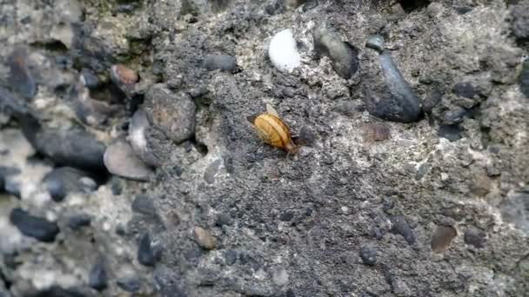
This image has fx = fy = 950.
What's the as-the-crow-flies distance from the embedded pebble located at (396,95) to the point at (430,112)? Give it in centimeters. Around 0.8cm.
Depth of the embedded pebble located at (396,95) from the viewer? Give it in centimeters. Around 20.7cm.
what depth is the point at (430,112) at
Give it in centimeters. Around 20.4cm.
